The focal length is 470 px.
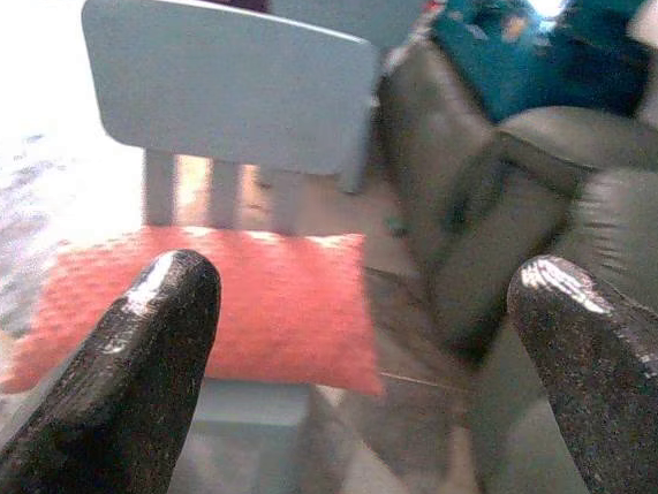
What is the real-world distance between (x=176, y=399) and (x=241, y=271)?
1.753ft

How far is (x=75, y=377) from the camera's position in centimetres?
6.1

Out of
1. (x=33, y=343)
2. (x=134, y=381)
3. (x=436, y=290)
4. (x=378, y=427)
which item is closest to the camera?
(x=134, y=381)

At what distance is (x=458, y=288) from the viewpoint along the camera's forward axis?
36.23 inches

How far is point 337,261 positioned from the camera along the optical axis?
0.655m

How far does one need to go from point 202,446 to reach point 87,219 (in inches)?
25.52

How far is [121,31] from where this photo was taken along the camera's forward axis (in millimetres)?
551

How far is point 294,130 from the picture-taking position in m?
0.627

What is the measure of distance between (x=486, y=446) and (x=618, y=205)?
1.539ft

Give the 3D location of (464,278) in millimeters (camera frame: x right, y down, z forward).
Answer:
(264, 60, 898)

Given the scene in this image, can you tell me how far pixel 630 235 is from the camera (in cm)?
50.7

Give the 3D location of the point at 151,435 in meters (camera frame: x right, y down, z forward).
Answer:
(-0.026, 0.028, 0.070)

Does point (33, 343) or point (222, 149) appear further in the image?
point (222, 149)

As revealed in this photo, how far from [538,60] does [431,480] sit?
0.765 metres

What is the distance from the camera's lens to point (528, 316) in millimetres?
94

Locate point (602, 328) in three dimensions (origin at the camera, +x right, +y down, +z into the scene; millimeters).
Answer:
(43, 13, 73)

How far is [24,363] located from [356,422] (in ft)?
1.882

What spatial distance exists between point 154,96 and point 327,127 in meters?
0.224

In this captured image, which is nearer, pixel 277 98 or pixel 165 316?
pixel 165 316

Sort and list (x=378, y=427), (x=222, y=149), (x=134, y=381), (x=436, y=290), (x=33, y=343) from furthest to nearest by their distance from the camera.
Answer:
(x=436, y=290) > (x=378, y=427) > (x=222, y=149) > (x=33, y=343) > (x=134, y=381)

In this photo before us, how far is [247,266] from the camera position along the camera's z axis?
616 mm

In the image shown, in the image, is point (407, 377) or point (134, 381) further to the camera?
point (407, 377)

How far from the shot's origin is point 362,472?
32.59 inches
